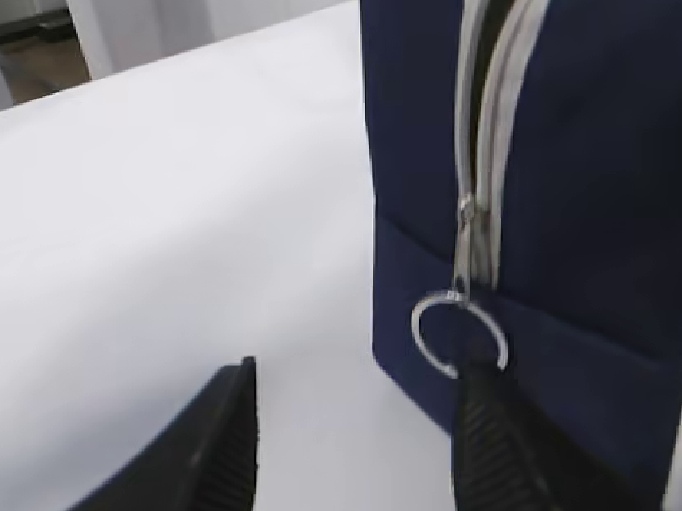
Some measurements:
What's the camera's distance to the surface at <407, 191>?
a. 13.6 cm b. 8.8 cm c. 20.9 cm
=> c.
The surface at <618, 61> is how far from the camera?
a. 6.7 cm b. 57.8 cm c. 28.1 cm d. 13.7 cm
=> d.
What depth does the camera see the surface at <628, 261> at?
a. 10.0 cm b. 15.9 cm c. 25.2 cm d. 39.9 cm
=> b.
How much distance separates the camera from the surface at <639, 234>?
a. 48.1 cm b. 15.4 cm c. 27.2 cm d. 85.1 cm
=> b.
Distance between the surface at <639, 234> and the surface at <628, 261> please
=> 0.8 cm.
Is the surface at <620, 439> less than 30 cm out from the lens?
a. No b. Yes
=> b.
